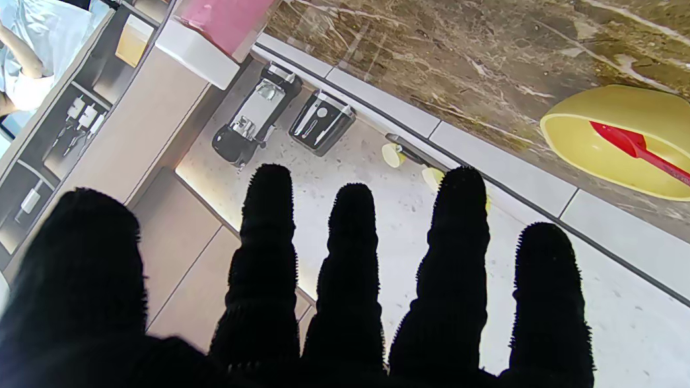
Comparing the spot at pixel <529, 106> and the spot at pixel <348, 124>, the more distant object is the spot at pixel <348, 124>.
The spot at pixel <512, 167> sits 59.3 cm from the camera.
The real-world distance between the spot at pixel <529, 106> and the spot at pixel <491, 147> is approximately 28.6 cm.
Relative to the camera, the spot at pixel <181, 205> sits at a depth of 75.6 cm.
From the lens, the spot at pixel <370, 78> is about 53.5 cm away.
